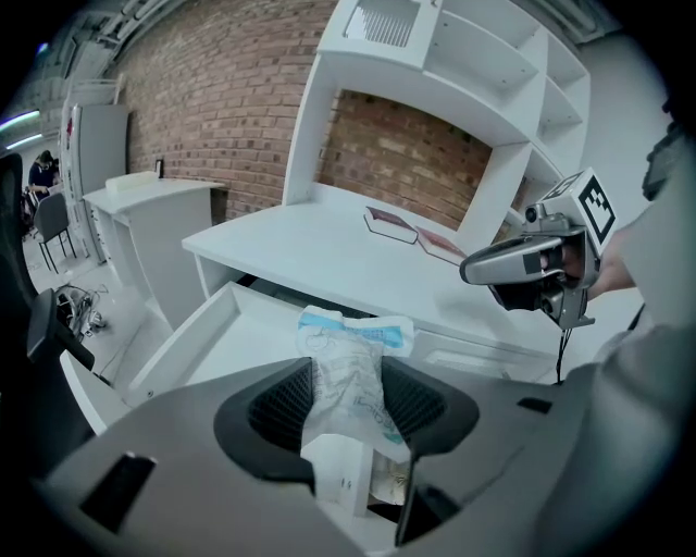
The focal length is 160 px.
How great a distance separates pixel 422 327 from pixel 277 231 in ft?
1.027

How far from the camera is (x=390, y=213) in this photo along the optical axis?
649mm

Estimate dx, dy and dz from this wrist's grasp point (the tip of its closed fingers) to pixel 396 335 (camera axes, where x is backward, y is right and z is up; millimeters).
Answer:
(-5, 28, 11)

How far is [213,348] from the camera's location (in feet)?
0.877

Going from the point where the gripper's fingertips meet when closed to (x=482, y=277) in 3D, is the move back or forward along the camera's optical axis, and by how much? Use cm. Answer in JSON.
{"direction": "forward", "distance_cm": 2.7}

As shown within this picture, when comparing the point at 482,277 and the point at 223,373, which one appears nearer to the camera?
the point at 482,277

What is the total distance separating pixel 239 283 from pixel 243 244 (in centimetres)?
18.4

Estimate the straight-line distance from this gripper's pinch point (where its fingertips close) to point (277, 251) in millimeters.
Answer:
204

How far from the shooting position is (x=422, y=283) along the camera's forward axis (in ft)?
0.982

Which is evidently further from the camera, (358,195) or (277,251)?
(358,195)

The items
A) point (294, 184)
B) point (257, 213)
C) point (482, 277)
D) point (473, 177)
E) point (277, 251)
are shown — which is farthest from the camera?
point (473, 177)

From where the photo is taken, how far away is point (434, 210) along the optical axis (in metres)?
0.708

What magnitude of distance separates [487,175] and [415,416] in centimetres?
85.2

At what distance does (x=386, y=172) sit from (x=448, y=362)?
0.751 meters

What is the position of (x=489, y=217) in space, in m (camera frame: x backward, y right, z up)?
(-0.468, 0.519, 0.224)

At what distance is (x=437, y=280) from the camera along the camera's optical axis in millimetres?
336

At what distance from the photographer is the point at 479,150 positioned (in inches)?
20.46

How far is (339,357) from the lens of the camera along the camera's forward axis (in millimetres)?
99

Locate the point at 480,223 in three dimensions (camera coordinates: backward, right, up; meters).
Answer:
(-0.519, 0.515, 0.213)

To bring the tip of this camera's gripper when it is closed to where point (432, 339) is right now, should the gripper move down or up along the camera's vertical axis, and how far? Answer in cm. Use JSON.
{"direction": "down", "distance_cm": 3.8}

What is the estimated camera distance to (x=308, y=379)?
9.1 cm

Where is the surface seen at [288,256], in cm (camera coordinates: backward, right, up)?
(-24.5, -9.1, 3.4)

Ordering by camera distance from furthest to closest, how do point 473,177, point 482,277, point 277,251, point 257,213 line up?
1. point 473,177
2. point 257,213
3. point 277,251
4. point 482,277

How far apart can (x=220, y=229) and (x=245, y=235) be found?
0.059 meters

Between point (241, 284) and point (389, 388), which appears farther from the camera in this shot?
point (241, 284)

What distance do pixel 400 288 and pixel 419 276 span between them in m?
0.088

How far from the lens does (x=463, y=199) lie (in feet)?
2.144
